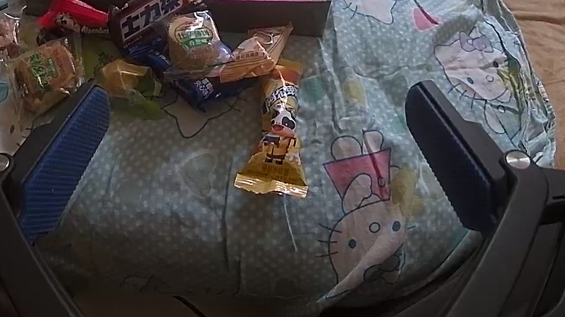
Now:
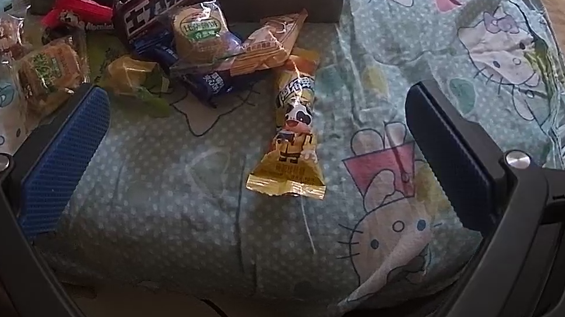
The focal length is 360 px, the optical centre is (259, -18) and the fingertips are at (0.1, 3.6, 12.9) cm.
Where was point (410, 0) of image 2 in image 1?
[389, 18]
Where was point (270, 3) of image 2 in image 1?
[258, 15]
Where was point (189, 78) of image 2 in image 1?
[180, 84]
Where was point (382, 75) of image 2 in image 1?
[361, 87]
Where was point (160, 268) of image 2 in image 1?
[149, 265]
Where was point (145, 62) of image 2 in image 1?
[138, 66]
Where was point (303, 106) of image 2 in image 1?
[288, 112]
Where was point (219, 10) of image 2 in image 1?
[211, 20]
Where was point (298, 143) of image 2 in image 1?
[283, 145]
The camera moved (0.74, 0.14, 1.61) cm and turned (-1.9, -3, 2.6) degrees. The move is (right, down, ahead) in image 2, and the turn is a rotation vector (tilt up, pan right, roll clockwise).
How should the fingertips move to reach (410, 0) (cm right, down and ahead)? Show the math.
In image 1: (389, 18)
Lens distortion: small
Without the rotation = (389, 18) rotated by (1.9, 3, -2.6) degrees = (412, 0)
Shift in x = 412 - 410 = 2 px, too small to triangulate
Depth by eye ≈ 29.5 cm
Right of the camera ≈ 13.2 cm
Down from the camera ≈ 1.6 cm
Offset = (right, down, depth) - fingertips = (13.2, 1.6, 29.5) - (0.1, 3.6, 12.9) = (13.1, -2.0, 16.6) cm
Between the fingers? no
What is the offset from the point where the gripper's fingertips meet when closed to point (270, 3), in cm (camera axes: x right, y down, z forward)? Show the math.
In image 1: (258, 15)
Lens distortion: small
Without the rotation = (258, 15) rotated by (1.9, 3, -2.6) degrees = (278, 3)
Shift in x = 278 - 270 = 8 px, too small to triangulate
Depth by eye ≈ 27.5 cm
Right of the camera = (x - centre x) × depth / focal length = (270 - 259) × 27.5 / 360 = 0.8 cm
Down from the camera = (y - centre y) × depth / focal length = (3 - (-18)) × 27.5 / 360 = 1.6 cm
Offset = (right, down, depth) - fingertips = (0.8, 1.6, 27.5) - (0.1, 3.6, 12.9) = (0.7, -2.0, 14.6) cm
Between the fingers? no
